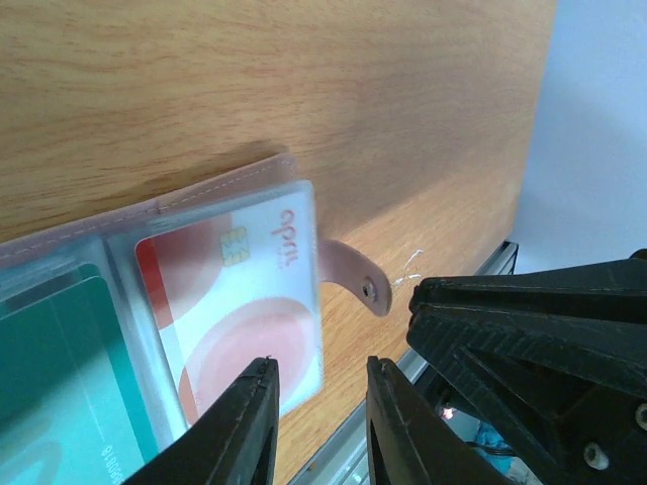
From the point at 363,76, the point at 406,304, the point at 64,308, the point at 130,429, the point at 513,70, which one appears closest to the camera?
the point at 64,308

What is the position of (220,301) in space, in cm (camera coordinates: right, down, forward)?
(-3.0, 1.9, 11.9)

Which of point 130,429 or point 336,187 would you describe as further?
point 336,187

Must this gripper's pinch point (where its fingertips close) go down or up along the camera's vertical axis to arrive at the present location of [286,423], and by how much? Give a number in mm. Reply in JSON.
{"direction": "down", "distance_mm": 57}

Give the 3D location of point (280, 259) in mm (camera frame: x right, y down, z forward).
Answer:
(-13, 6, 130)

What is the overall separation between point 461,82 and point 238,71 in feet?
0.676

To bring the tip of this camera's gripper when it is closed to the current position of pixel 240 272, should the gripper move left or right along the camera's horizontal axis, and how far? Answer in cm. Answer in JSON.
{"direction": "left", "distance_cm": 2.5}

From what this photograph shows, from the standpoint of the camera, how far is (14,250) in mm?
84

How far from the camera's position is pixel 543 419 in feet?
0.422

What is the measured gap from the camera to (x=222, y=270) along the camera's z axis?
0.382 ft

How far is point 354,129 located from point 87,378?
0.460ft

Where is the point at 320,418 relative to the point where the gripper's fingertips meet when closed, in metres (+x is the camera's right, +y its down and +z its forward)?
(0.000, 0.067, 0.127)

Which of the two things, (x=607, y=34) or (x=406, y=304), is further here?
(x=607, y=34)

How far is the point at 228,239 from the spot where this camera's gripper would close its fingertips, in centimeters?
4.7

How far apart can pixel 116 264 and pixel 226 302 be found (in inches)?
1.40

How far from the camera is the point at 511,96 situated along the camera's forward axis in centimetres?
39.6

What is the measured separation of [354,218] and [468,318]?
3.69 inches

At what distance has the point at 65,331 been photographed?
8.5cm

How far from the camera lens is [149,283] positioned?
0.336 ft

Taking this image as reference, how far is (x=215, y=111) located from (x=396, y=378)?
0.295 feet

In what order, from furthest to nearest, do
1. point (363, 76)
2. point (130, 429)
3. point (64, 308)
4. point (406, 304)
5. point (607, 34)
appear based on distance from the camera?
point (607, 34), point (406, 304), point (363, 76), point (130, 429), point (64, 308)

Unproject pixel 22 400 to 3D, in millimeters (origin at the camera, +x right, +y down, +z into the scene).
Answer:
(-61, 33, 80)

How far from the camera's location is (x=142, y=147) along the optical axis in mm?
103

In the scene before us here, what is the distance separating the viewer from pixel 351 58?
16.7 centimetres

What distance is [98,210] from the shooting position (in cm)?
9.8
